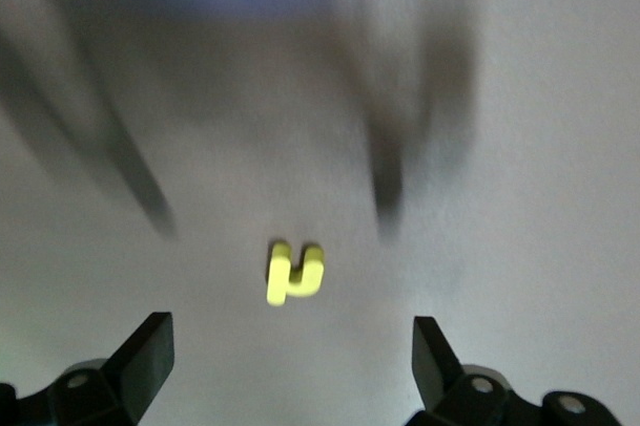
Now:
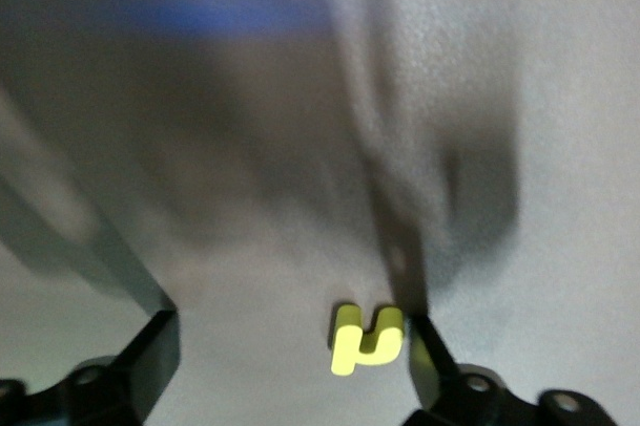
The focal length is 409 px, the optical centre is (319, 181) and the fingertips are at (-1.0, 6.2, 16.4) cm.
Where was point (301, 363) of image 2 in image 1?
[241, 291]
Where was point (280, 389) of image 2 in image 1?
[224, 316]
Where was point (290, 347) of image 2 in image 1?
[234, 277]
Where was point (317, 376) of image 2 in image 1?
[255, 304]
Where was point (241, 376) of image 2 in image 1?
[192, 302]
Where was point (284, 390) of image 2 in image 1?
[227, 318]
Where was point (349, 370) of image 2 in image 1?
[281, 301]
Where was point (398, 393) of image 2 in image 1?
[323, 326]
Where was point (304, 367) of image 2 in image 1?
[243, 295]
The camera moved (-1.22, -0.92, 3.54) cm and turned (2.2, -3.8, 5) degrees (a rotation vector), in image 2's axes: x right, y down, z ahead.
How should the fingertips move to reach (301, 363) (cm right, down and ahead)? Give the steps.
Same point in image 1: (241, 291)
Lens distortion: small
Without the rotation = (241, 291) rotated by (-2.2, 3.8, -5) degrees = (279, 312)
Disparity in y = 312 - 363 = -51 px
Pixels from centre = 312 - 181 = 131 px
Depth = (focal length · move down - pixels from centre · move ahead) / disparity = (409 · (-0.92) - 131 · 3.54) / (-51) = (-376.28 - 463.74) / (-51) = -840.02 / (-51) = 16.5 cm
Right of the camera = (x - centre x) · depth / focal length = (301 - 319) · 16.5 / 409 = -0.7 cm
Down from the camera = (y - centre y) · depth / focal length = (363 - 181) · 16.5 / 409 = 7.3 cm
From the fingertips = (right, down, depth) - fingertips = (-0.7, 7.3, 16.5) - (-1.0, 6.2, 16.4) = (0.3, 1.1, 0.1) cm
Between the fingers? maybe
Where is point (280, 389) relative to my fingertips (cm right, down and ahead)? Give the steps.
Same point in image 1: (224, 316)
Lens distortion: small
Without the rotation = (224, 316) rotated by (-2.2, 3.8, -5) degrees = (264, 339)
Disparity in y = 339 - 389 = -50 px
Pixels from centre = 339 - 181 = 158 px
Depth = (focal length · move down - pixels from centre · move ahead) / disparity = (409 · (-0.92) - 158 · 3.54) / (-50) = (-376.28 - 559.32) / (-50) = -935.6 / (-50) = 18.7 cm
Right of the camera = (x - centre x) · depth / focal length = (280 - 319) · 18.7 / 409 = -1.8 cm
Down from the camera = (y - centre y) · depth / focal length = (389 - 181) · 18.7 / 409 = 9.5 cm
From the fingertips = (right, down, depth) - fingertips = (-1.8, 9.5, 18.7) - (-1.0, 6.2, 16.4) = (-0.8, 3.3, 2.3) cm
Between the fingers? no
